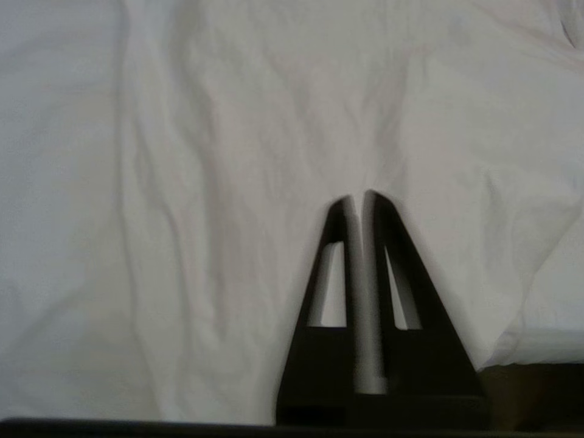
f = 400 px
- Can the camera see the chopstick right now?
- No
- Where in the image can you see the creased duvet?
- (x=178, y=183)
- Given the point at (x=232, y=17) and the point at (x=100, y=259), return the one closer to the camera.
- The point at (x=100, y=259)
